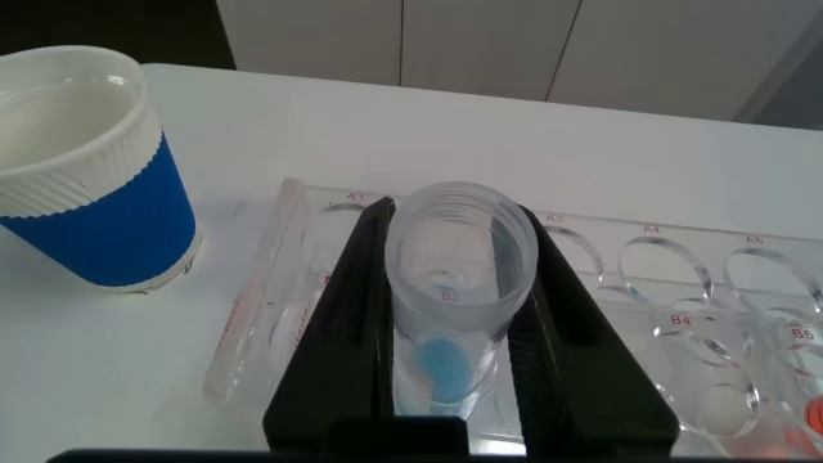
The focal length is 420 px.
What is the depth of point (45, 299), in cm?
19.8
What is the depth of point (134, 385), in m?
0.176
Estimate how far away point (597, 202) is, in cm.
24.5
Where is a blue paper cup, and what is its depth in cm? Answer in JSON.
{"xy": [89, 167], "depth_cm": 13.9}
